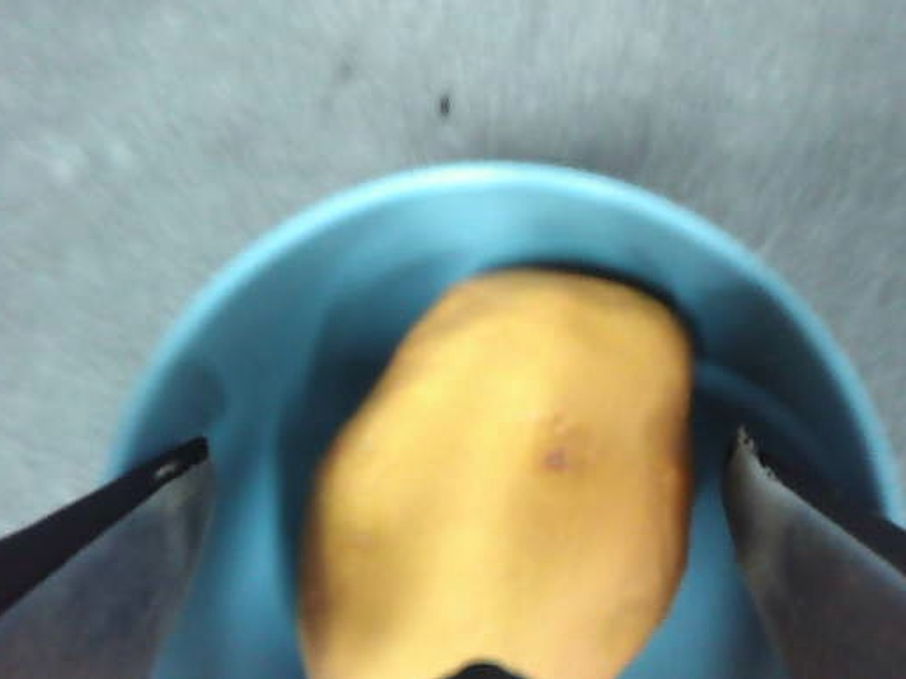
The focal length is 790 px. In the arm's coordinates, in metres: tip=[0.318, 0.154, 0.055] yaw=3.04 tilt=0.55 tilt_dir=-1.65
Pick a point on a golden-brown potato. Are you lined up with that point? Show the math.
Golden-brown potato: pixel (500, 488)
Spot straight below the gripper: (469, 460)
Offset right in the picture ≈ 0.004 m
Offset up in the picture ≈ -0.004 m
Picture right, in the arm's axes = (cos(yaw), sin(yaw)) = (cos(3.04), sin(3.04)) = (-0.995, 0.101)
Picture up, in the arm's axes = (-sin(yaw), cos(yaw)) = (-0.101, -0.995)
Move = offset right · picture right + offset up · picture up = 0.004 · (-0.995, 0.101) + (-0.004) · (-0.101, -0.995) = (-0.004, 0.004) m
New position = tip + move = (0.318, 0.154) + (-0.004, 0.004) = (0.314, 0.158) m
Length of the move = √((-0.004)² + 0.004²) = 0.006 m
Lined up (within 0.02 m)? 0.006 < 0.02, so yes
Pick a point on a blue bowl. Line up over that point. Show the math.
Blue bowl: pixel (247, 398)
Spot straight below the gripper: (469, 460)
Offset right in the picture ≈ -0.039 m
Offset up in the picture ≈ 0.010 m
Picture right, in the arm's axes = (cos(yaw), sin(yaw)) = (cos(3.04), sin(3.04)) = (-0.995, 0.101)
Picture up, in the arm's axes = (-sin(yaw), cos(yaw)) = (-0.101, -0.995)
Move = offset right · picture right + offset up · picture up = -0.039 · (-0.995, 0.101) + 0.010 · (-0.101, -0.995) = (0.038, -0.014) m
New position = tip + move = (0.318, 0.154) + (0.038, -0.014) = (0.356, 0.140) m
Length of the move = √(0.038² + (-0.014)²) = 0.040 m
Lined up to begin with (within 0.02 m)? 0.040 ≥ 0.02, so no
